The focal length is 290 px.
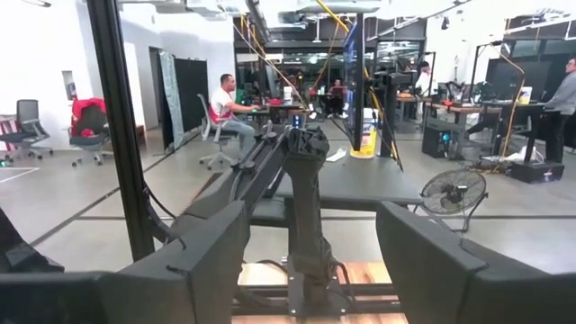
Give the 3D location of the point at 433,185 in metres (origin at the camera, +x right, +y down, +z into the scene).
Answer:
(1.361, 0.202, 2.661)

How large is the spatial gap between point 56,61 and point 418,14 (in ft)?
20.754

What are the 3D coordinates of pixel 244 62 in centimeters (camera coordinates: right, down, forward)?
(-78.5, -193.9, 556.0)

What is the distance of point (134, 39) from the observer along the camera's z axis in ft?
17.472

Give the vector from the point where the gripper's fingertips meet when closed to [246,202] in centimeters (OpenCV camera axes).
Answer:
(-5.7, 2.7, 23.3)

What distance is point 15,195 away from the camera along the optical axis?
3372mm

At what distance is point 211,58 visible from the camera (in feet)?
18.694

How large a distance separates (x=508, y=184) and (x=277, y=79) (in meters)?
3.276

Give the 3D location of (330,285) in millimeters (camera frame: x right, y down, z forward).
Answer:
(108, 291, 691)

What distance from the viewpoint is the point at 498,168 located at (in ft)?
13.276

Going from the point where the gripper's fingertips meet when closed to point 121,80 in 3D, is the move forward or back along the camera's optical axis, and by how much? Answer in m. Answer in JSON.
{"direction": "forward", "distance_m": 0.396}

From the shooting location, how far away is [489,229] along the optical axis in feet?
8.755

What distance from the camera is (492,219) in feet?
9.363

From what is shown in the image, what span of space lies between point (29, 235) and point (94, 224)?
50.4cm

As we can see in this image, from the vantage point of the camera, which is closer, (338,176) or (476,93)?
(338,176)

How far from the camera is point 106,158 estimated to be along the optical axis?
4854mm

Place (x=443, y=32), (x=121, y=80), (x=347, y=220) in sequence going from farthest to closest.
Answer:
(x=443, y=32)
(x=347, y=220)
(x=121, y=80)

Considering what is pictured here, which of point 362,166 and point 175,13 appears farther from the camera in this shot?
point 175,13

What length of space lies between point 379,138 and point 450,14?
210.39 inches

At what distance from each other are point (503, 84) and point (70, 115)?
6721 millimetres

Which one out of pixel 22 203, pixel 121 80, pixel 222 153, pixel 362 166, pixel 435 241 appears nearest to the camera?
pixel 435 241

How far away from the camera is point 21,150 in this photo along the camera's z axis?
4.767 m

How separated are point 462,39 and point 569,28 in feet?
4.545

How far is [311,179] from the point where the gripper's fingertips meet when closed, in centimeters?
40.2

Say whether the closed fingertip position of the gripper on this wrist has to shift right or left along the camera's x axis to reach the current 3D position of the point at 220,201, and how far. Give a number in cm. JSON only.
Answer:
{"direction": "left", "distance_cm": 8.4}

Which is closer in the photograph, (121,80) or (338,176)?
(121,80)

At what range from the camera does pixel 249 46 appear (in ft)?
17.940
